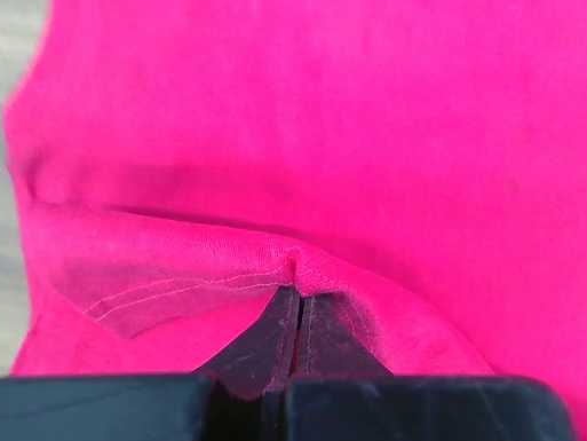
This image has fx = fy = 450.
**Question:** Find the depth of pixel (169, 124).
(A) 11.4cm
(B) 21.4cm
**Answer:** (B) 21.4cm

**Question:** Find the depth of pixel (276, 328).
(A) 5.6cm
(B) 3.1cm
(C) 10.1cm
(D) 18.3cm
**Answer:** (C) 10.1cm

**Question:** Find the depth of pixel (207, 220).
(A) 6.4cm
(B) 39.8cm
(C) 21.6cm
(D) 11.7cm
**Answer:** (C) 21.6cm

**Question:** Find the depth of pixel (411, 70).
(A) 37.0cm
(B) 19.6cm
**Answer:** (B) 19.6cm

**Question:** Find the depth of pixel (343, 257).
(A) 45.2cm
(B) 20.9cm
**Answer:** (B) 20.9cm

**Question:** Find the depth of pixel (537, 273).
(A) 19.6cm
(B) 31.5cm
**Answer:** (A) 19.6cm

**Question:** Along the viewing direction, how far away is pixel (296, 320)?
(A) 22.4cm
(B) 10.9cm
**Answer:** (B) 10.9cm

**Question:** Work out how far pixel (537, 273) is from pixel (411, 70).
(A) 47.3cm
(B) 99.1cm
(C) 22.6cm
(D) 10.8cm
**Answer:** (D) 10.8cm

